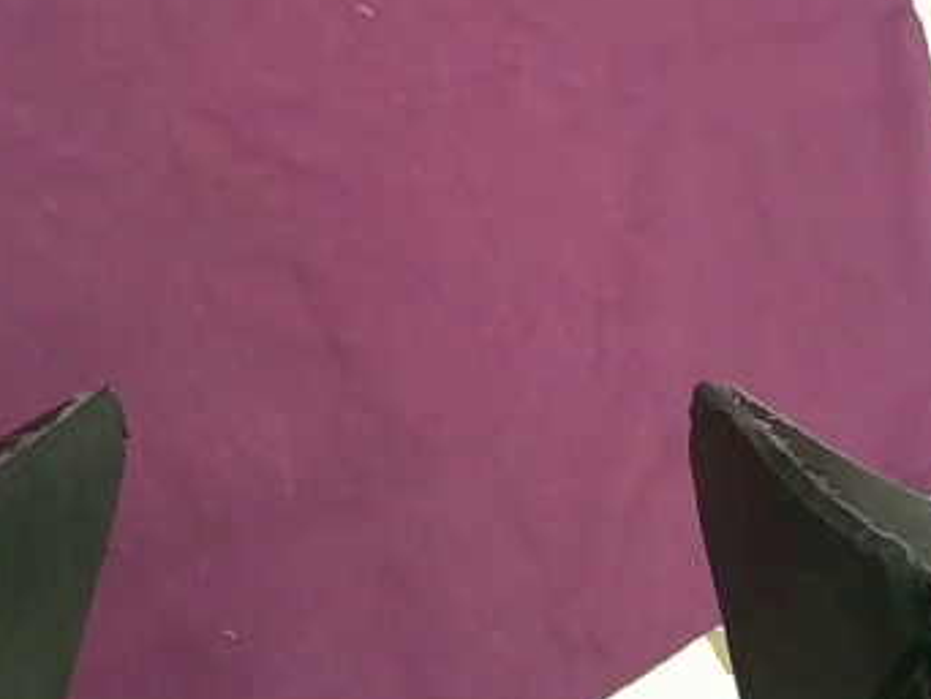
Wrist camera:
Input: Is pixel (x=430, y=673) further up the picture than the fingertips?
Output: no
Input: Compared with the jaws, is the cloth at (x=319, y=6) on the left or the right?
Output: left
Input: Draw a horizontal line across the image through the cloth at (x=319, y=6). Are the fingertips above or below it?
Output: below
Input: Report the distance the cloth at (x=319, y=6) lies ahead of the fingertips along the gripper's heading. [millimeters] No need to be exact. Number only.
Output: 173
